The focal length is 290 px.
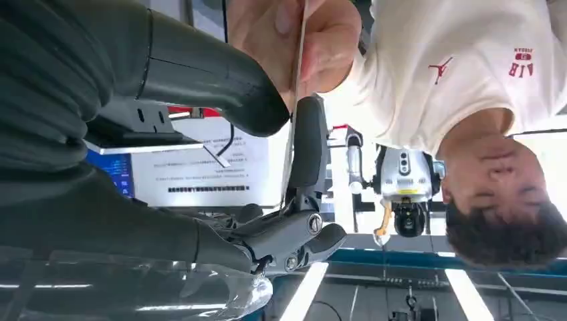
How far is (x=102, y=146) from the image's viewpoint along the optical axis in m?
0.849

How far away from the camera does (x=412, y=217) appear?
1828mm

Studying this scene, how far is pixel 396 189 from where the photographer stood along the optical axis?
1762 mm

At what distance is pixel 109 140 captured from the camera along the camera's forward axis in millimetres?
911

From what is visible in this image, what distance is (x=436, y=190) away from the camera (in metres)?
1.726

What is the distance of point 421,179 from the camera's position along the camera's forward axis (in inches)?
67.29

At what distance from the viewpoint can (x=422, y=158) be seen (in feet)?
5.600
